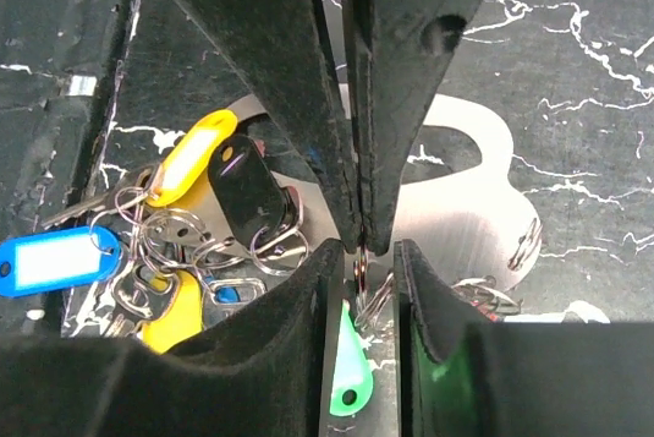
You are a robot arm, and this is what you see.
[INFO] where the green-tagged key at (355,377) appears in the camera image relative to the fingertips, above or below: Below
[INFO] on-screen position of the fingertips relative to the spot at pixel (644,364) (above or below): Above
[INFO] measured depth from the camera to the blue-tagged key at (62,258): 0.198 m
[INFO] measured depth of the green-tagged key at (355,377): 0.194 m
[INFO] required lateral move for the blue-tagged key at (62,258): Left
